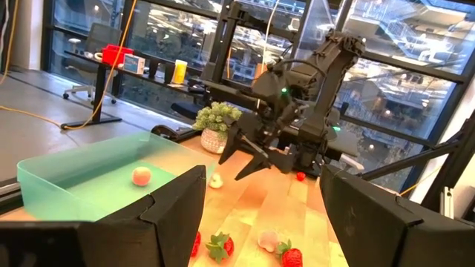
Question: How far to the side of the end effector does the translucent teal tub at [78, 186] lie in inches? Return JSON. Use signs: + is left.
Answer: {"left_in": 10.8}

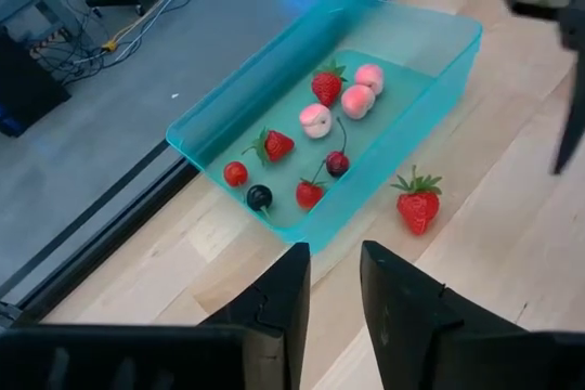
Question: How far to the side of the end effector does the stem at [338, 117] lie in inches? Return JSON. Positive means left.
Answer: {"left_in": -1.4}

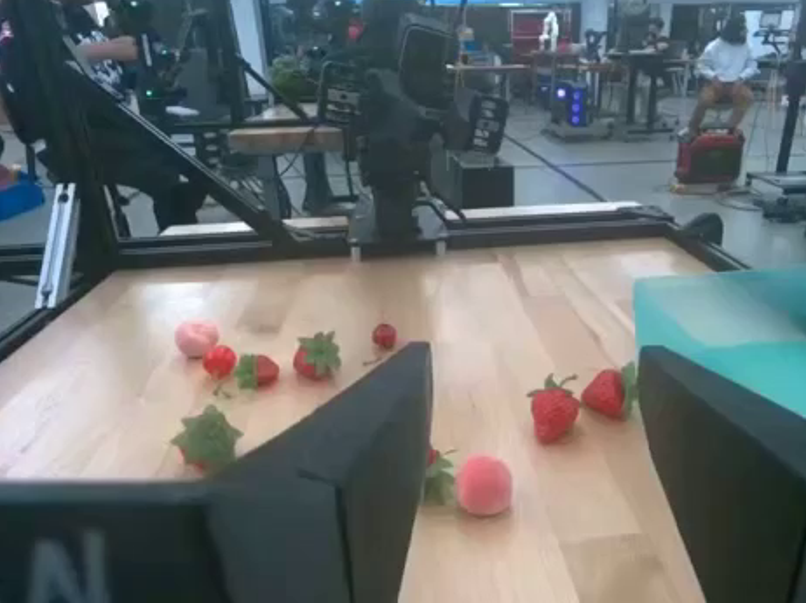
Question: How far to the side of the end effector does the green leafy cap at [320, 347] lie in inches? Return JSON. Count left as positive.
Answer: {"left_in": 5.4}

